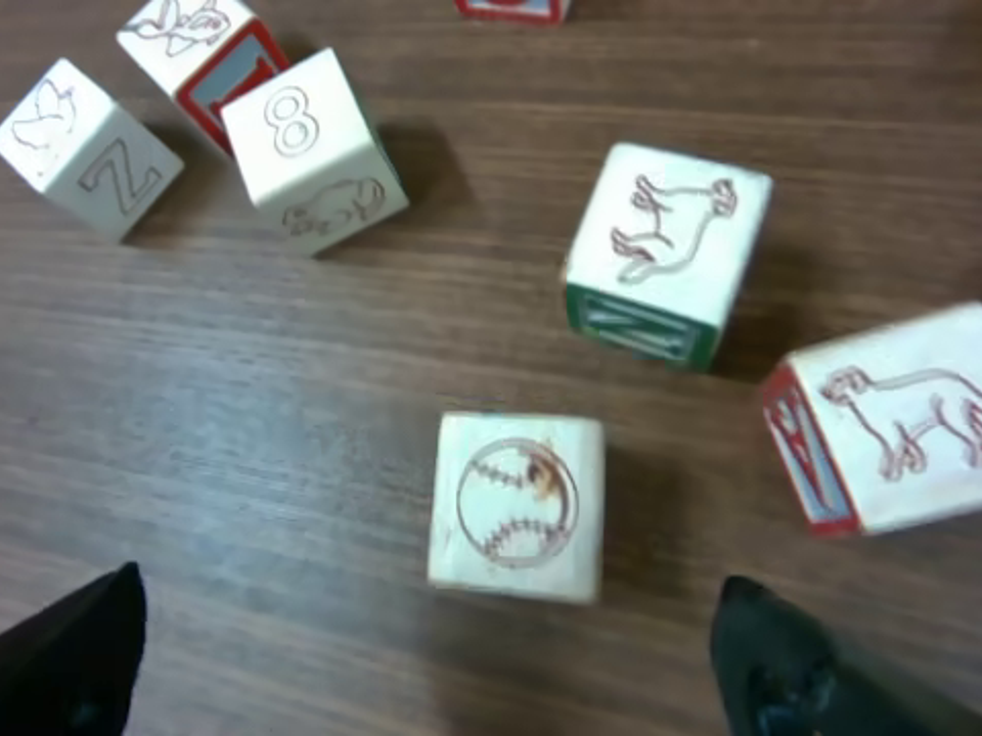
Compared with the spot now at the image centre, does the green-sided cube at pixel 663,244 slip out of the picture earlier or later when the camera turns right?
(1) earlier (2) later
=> (2)
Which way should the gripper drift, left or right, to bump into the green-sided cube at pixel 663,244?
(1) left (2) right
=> (2)
